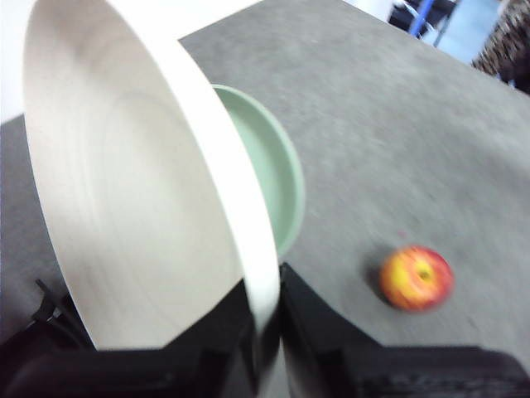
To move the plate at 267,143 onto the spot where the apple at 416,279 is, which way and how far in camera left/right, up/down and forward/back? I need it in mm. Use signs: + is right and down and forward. (160, 141, 44)
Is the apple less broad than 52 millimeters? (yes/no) no
